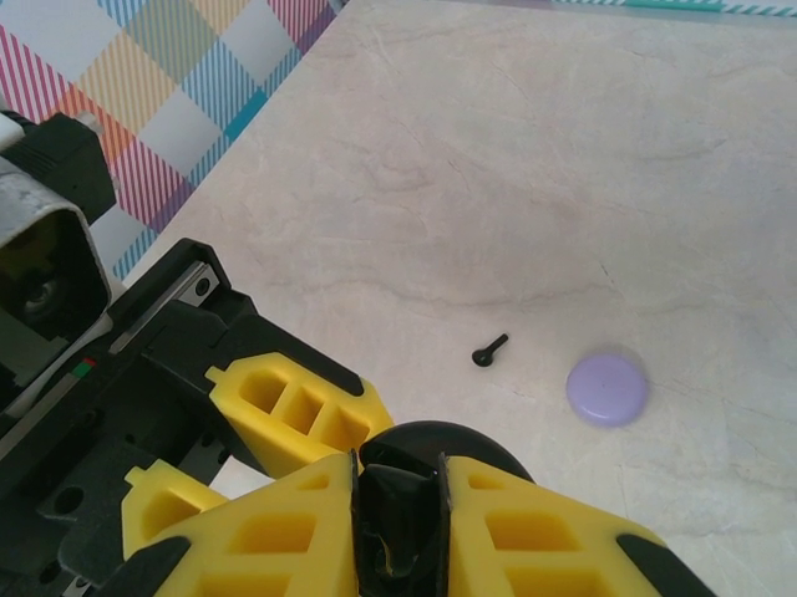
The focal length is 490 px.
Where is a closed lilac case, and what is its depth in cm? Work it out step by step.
Pixel: (609, 384)
Edges: (591, 421), (625, 355)
Apparent size = sqrt((625 - 591)**2 + (421 - 355)**2) = 74 px
Physical size ~ 5.0 cm
Distance = focal length * physical size / apparent size = 490 * 5.0 / 74 = 33.1 cm
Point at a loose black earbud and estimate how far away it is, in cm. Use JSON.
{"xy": [488, 355], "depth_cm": 37.4}
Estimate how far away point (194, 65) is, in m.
0.644
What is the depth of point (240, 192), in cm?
60.6
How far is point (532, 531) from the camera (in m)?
0.069
